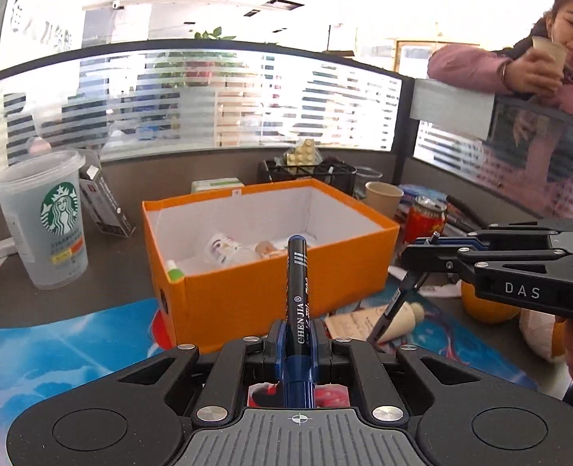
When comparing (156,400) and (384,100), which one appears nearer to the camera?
(156,400)

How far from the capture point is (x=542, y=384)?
0.247m

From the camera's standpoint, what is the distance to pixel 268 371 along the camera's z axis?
95 millimetres

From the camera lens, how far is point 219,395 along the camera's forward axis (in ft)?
0.212

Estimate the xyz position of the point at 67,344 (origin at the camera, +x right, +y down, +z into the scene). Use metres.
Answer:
(-0.262, 0.125, 0.266)

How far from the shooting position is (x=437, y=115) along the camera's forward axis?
65.0 cm

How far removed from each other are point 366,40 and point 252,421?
6.143m

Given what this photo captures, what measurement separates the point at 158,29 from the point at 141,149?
503.2cm

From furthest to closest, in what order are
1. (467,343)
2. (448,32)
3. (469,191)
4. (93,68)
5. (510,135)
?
1. (448,32)
2. (469,191)
3. (510,135)
4. (93,68)
5. (467,343)

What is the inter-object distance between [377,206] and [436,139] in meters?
0.310

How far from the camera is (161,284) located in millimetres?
283

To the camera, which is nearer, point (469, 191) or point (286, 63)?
point (286, 63)

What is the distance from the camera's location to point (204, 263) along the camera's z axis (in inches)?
17.48

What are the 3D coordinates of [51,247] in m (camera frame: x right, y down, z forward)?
(-0.331, 0.014, 0.327)

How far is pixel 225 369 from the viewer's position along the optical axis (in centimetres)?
7.7

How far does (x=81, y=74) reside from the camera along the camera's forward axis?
38.9cm

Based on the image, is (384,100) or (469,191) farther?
(384,100)

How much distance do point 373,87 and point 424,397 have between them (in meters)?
0.751

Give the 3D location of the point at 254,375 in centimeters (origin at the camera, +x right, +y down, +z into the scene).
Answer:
(-1.1, 4.8, 9.4)

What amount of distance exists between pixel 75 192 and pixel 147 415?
0.416m

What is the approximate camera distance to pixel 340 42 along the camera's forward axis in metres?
4.924

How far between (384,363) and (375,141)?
74.9 cm

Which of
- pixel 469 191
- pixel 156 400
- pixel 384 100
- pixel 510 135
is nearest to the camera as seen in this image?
pixel 156 400
